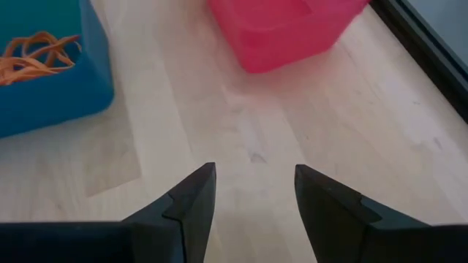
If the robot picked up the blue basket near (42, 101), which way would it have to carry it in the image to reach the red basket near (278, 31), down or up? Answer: up
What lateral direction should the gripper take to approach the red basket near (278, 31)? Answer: right
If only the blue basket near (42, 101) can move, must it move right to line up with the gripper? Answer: yes
